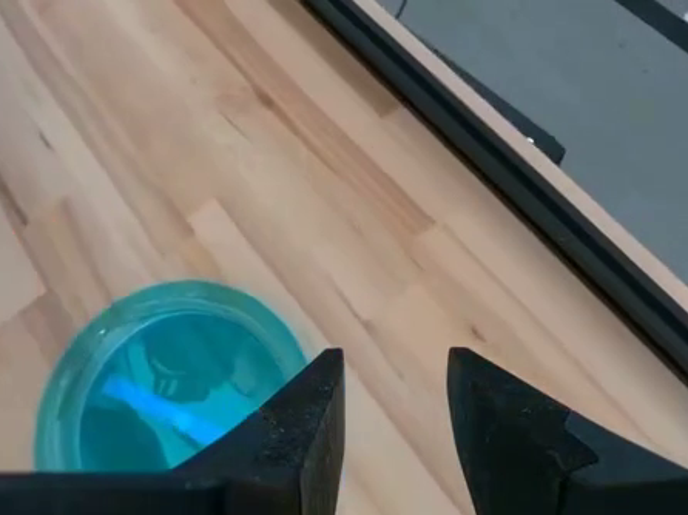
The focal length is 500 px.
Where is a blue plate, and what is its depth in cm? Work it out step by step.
Pixel: (188, 353)
Opposite edges: (36, 460), (262, 305)
Size in the image = sqrt((262 - 36)**2 + (460 - 305)**2) = 274 px
Actual size ~ 15.2 cm
Distance from the camera = focal length * actual size / size in the image = 500 * 15.2 / 274 = 27.7 cm
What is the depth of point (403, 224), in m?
0.300
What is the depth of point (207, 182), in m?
0.324
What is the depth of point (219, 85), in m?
0.346
